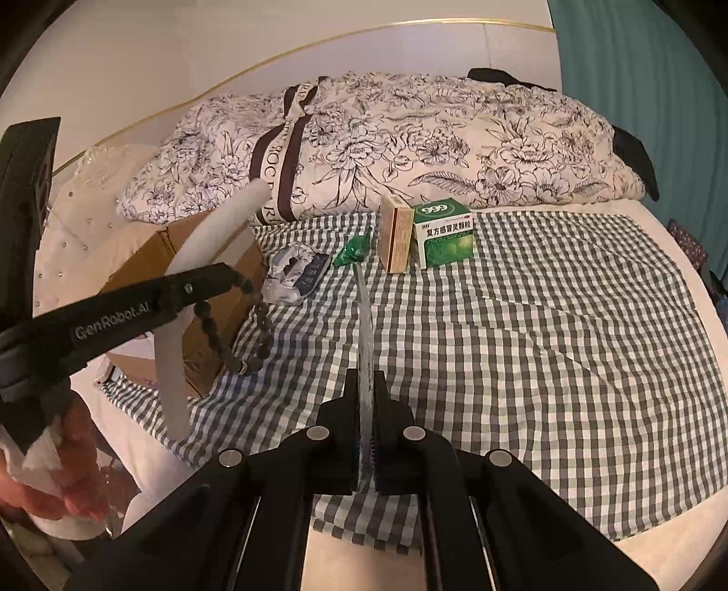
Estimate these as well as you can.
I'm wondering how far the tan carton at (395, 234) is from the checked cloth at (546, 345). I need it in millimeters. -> They're about 245 mm apart.
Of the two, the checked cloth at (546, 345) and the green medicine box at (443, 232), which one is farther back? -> The green medicine box is more distant.
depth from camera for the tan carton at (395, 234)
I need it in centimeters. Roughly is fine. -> It's roughly 38 cm from the lens.
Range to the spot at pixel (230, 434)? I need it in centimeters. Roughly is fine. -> 26 cm.
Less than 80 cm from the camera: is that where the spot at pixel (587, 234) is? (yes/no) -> Yes.
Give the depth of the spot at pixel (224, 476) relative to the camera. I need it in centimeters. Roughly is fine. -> Roughly 6 cm from the viewpoint.
